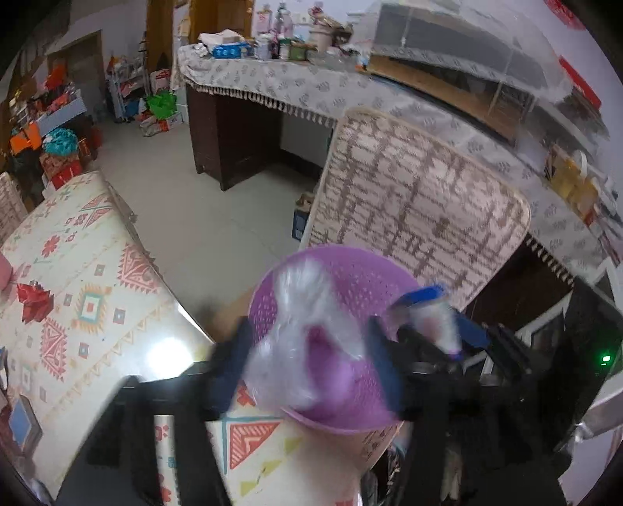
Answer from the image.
Tell me the distance from the viewpoint to the point at 181,265. (in centimetres) Just the number.
114
Would the point at 390,202 be more than 100 cm from the camera in this shot? Reply YES or NO.
NO
Determine whether the point at 395,227 is located at a distance greater than 24 cm from the camera. Reply YES or NO.
YES
Judging from the image, how far is the point at 181,265 from the point at 395,227? (in centimetres) Just the number.
111
Depth of the point at 303,111 from the viewer? (in centimetres) Just the number.
76
